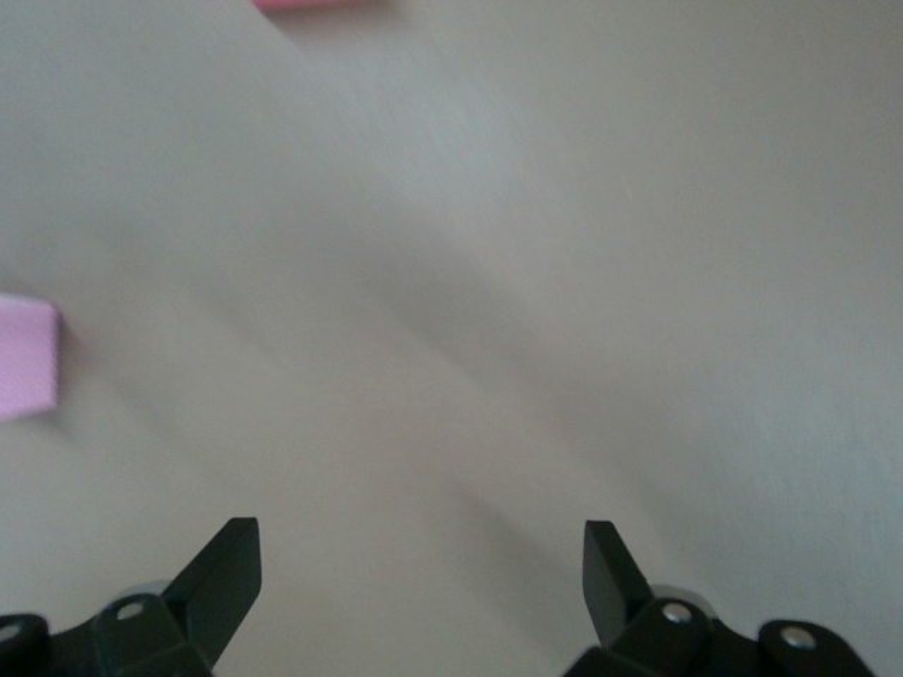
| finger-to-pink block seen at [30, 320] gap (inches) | 10.6 |
